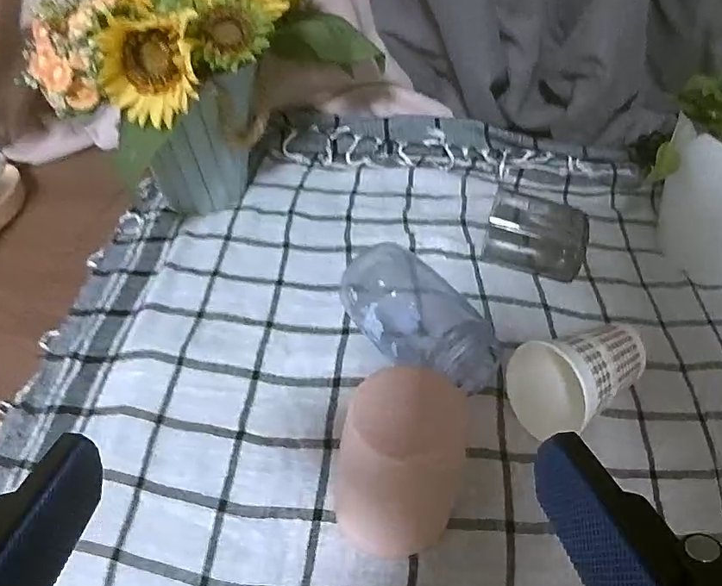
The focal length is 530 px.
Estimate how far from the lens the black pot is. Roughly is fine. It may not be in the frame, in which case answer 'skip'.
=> skip
Work out how far the paper cup is from the camera's viewpoint. Roughly is fine. It may not be in the frame, in which case answer 'skip'.
=> 308 mm
is there a checked cloth here
=> yep
I need to know which is nearer the camera, the white plant pot or the surface at (325, 119). It may not be in the frame, in which case answer 'skip'.
=> the white plant pot
